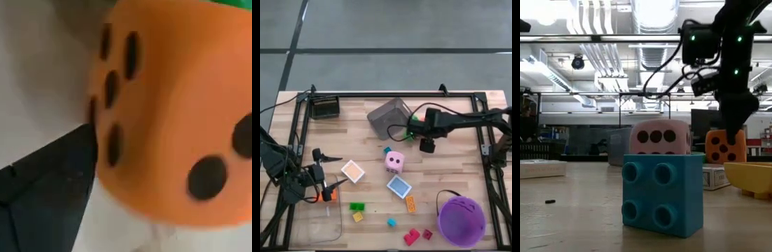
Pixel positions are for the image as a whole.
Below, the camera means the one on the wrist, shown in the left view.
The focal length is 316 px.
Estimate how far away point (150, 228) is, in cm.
20.7
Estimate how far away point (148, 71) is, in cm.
10.2
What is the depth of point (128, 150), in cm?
10.6
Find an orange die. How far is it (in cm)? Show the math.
Pixel: (199, 112)
Edge pixels: (182, 225), (225, 6)
Span in pixels = sqrt((225 - 182)^2 + (225 - 6)^2) = 223 px
True span ≈ 7.8 cm
Depth = focal length * true span / span in pixels = 316 * 7.8 / 223 = 11.1 cm
